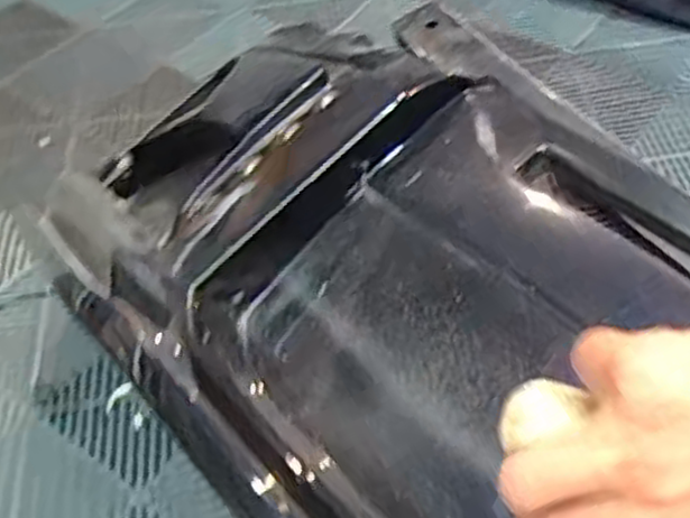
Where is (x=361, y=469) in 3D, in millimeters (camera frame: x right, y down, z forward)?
(11, 128, 521)

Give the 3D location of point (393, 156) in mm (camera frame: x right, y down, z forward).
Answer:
(37, -78, 645)

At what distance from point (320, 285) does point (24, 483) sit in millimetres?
591

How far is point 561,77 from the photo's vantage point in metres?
1.38

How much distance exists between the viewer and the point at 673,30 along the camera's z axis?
1.41m

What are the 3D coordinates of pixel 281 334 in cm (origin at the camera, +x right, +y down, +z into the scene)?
(-4.4, 5.3, 60.5)

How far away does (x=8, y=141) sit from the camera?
4.552 feet

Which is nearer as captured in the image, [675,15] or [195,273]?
[195,273]

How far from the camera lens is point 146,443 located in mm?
1031

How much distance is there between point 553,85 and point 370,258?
87.3cm

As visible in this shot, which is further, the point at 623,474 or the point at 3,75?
the point at 3,75

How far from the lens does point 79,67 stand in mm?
1533

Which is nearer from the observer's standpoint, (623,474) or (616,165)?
(623,474)

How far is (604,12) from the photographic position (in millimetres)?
1471

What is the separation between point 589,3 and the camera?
1.49 metres

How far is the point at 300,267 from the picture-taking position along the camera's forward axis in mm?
630

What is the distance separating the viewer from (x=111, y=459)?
1037 mm

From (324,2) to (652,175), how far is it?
686 mm

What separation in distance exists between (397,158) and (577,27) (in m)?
0.94

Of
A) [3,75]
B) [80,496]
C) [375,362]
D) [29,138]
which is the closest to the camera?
[375,362]

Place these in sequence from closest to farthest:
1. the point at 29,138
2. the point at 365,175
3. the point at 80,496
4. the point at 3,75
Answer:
the point at 365,175 → the point at 80,496 → the point at 29,138 → the point at 3,75

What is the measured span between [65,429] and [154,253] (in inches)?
19.98

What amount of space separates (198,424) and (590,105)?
102.3 cm
